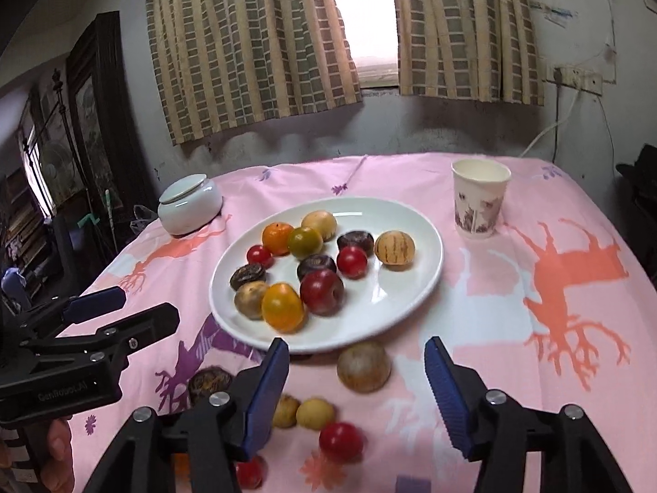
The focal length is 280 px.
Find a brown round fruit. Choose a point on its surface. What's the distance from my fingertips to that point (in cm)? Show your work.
Where the fingertips would meet: pixel (360, 349), depth ≈ 12.9 cm
Brown round fruit: pixel (363, 366), depth ≈ 19.4 cm
Ahead = object depth - fingertip depth = 19.4 - 12.9 = 6.5 cm
Right of the fingertips ≈ 0.2 cm
Down from the fingertips ≈ 3.1 cm
Straight-line distance = √(ahead² + right² + down²) = √(6.5² + 0.2² + 3.1²) = 7.2 cm
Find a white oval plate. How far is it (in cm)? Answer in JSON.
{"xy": [378, 300], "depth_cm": 26.7}
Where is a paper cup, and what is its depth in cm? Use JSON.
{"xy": [482, 196], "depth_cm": 27.8}
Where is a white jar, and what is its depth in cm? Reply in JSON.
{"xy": [190, 203], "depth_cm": 43.5}
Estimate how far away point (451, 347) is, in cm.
21.7
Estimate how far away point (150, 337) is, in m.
0.112
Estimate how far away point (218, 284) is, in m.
0.286
